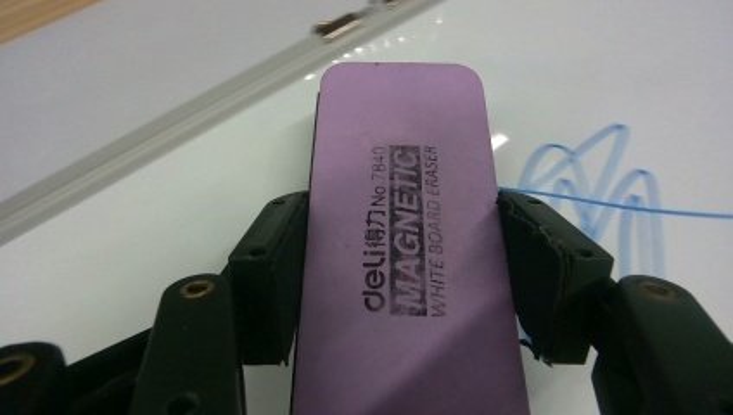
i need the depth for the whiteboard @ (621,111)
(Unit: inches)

about 6 inches

